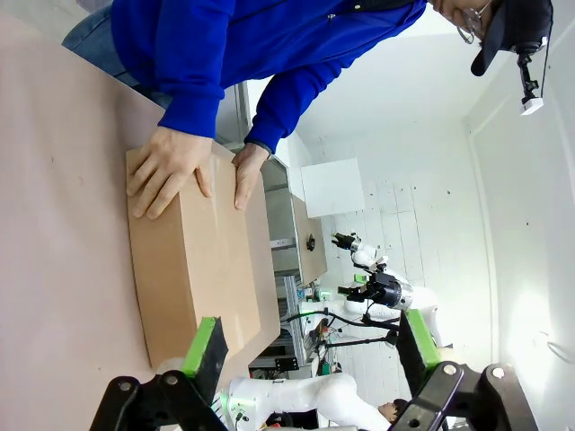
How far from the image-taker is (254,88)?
4.019ft

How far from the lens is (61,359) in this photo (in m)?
0.292

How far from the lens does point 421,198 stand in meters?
3.065

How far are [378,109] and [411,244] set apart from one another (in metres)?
1.359

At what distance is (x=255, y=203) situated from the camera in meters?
1.066

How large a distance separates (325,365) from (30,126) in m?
2.128

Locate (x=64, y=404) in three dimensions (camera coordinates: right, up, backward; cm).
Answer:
(-26.2, -21.6, -27.3)

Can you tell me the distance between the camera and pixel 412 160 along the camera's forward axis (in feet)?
10.096

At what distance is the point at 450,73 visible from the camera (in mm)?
2043

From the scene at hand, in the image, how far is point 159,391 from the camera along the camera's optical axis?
95 mm

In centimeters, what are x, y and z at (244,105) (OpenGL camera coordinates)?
(-15.8, 42.8, -115.7)

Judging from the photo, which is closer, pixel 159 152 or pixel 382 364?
pixel 159 152

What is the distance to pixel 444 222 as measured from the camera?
300.1 cm

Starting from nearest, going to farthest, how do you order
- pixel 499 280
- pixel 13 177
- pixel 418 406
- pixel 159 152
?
pixel 418 406
pixel 13 177
pixel 159 152
pixel 499 280

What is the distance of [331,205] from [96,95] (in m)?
1.969

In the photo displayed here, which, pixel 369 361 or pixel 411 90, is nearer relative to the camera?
pixel 411 90

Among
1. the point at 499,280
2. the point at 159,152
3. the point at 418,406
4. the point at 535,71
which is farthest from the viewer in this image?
the point at 499,280

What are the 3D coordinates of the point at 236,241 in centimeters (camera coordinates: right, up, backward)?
(-9.8, -4.2, -62.3)

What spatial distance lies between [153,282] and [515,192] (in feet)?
8.930

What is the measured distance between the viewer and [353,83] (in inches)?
88.04

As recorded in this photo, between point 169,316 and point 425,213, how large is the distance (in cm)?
304.7

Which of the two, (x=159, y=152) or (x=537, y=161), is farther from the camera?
(x=537, y=161)

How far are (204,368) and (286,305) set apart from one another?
80.45 inches
